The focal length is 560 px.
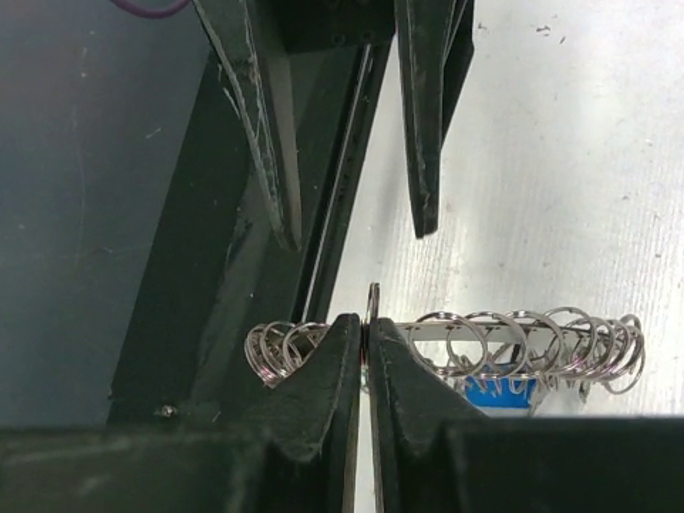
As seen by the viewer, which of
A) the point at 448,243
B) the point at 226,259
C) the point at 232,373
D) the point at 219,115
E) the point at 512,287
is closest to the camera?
the point at 512,287

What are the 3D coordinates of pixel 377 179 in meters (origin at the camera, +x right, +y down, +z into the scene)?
(0.025, -0.054, 0.392)

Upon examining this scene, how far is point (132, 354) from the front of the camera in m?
0.42

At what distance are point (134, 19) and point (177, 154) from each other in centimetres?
16.1

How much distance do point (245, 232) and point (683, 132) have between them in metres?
0.30

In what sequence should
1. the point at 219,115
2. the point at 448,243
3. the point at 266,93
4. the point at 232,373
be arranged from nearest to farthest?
the point at 266,93
the point at 448,243
the point at 232,373
the point at 219,115

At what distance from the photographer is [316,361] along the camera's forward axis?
108 millimetres

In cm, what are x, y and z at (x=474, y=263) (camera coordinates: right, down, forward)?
(8.4, 0.4, 35.0)

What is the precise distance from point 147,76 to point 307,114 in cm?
16.8

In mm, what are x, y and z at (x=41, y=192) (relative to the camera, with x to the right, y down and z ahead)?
(-265, -57, 508)

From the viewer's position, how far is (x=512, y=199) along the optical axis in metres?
0.35

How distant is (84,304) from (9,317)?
0.08 meters

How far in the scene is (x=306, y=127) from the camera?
0.43 m

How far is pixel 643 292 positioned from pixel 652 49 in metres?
0.16

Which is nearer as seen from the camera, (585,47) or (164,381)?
(585,47)

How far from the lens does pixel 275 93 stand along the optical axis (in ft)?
0.47

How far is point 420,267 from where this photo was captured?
362 millimetres

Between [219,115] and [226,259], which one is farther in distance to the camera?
[219,115]

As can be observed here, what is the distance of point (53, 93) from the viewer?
53.9 cm

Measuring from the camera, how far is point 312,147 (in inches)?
16.55

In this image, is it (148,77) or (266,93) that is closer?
(266,93)

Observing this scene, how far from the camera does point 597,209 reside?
331 mm

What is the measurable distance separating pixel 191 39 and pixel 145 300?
0.23 meters
